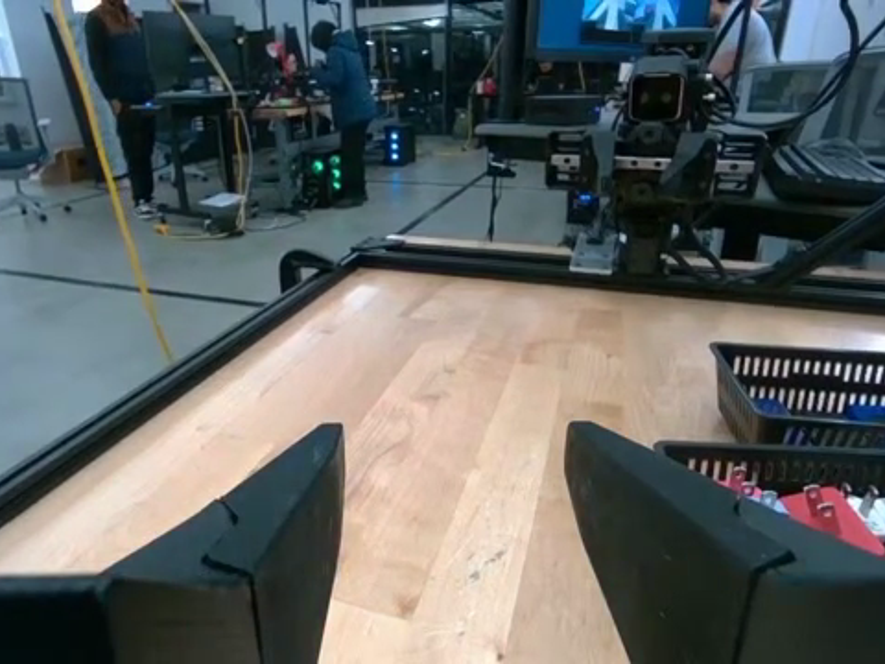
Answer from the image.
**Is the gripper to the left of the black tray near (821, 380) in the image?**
yes

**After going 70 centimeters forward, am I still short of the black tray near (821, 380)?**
no

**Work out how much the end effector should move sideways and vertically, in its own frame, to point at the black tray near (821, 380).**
30.2 centimeters right, 12.4 centimeters down

